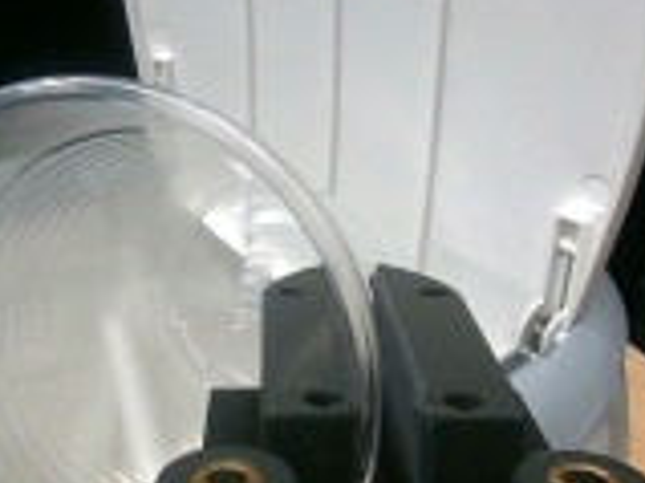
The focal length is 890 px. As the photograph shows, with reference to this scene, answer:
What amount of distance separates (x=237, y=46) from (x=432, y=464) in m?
0.19

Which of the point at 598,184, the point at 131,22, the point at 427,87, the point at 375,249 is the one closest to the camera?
the point at 598,184

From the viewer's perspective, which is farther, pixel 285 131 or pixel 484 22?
pixel 285 131

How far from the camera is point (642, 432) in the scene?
1.721ft

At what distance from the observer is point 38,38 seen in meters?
1.06

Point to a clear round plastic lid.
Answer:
(79, 347)

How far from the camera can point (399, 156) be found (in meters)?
0.22

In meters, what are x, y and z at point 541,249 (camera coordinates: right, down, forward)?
(0.047, 0.002, 0.193)

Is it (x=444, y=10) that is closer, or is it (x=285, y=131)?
(x=444, y=10)

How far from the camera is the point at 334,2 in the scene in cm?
21.7

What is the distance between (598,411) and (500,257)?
42 mm

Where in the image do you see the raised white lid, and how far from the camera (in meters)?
(403, 42), 0.206 meters

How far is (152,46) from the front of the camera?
277 mm

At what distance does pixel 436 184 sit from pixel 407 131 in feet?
0.05

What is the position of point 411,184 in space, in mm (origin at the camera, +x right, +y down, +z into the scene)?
(21, -13, 217)

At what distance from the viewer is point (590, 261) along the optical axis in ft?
0.59

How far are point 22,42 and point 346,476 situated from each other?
42.08 inches

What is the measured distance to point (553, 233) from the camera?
0.19 m

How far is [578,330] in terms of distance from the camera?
189 millimetres
